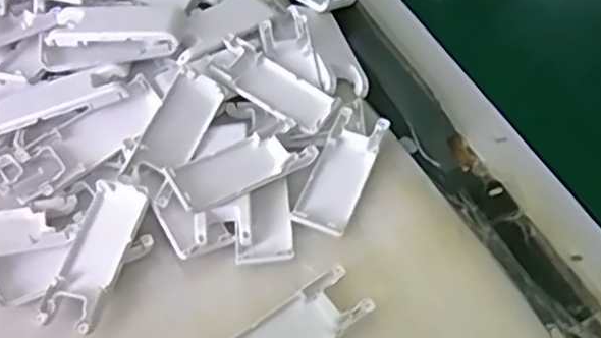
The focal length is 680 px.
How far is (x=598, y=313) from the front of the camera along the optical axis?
1.473ft

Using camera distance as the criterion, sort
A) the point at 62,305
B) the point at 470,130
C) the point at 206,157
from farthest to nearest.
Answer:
the point at 470,130, the point at 206,157, the point at 62,305

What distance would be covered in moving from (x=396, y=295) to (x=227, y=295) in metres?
0.11

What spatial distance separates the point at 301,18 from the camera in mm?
558

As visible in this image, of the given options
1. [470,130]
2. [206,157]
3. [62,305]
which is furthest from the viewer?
[470,130]

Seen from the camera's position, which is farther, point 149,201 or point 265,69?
point 265,69

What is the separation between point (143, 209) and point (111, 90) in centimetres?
9.2

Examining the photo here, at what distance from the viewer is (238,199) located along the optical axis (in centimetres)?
46.6

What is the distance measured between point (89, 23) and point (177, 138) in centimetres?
12.6

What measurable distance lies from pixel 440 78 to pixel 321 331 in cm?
24.2

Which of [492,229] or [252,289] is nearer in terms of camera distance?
[252,289]

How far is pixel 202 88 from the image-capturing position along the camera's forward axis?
19.72 inches

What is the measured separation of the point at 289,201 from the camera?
47.8cm

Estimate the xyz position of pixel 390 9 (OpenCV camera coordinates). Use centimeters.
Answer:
(8.1, -14.4, 61.5)

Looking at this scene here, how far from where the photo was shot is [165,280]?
0.45 metres

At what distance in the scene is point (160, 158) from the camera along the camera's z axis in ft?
1.57

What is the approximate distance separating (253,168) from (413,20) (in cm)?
22.7

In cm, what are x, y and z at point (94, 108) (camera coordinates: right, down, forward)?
(-14.8, -4.3, 48.8)

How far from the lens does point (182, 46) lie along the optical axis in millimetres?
525

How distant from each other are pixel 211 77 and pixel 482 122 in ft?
0.70

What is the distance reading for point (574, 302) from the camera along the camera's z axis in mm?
454

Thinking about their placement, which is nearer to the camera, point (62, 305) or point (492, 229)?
point (62, 305)

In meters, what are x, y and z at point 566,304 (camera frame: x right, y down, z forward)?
(0.176, 0.090, 0.454)
